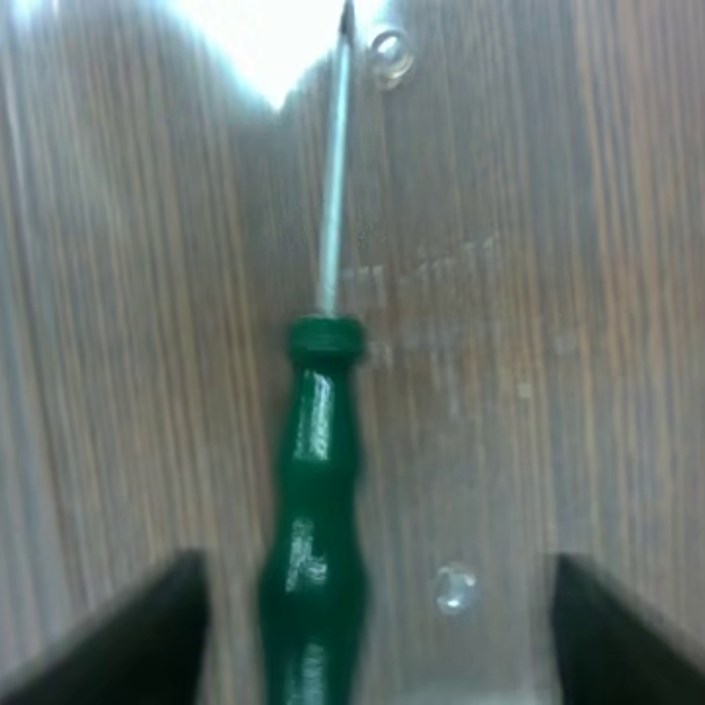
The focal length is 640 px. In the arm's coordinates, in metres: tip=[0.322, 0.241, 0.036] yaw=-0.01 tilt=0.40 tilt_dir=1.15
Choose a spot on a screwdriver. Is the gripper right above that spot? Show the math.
Screwdriver: at (314, 576)
Spot straight below the gripper: (350, 509)
Error right in the picture ≈ -0.008 m
Error up in the picture ≈ -0.011 m
Picture right, in the arm's axes = (cos(yaw), sin(yaw)) = (cos(-0.01), sin(-0.01)) = (1.000, -0.010)
Picture up, in the arm's axes = (-sin(yaw), cos(yaw)) = (0.010, 1.000)
Move = error right × picture right + error up × picture up = -0.008 × (1.000, -0.010) + (-0.011) × (0.010, 1.000) = (-0.008, -0.011) m
Target = tip + move = (0.322, 0.241) + (-0.008, -0.011) = (0.314, 0.230) m
Length of the move = √((-0.008)² + (-0.011)²) = 0.014 m
Lined up (within 0.02 m)? 0.014 < 0.02, so yes
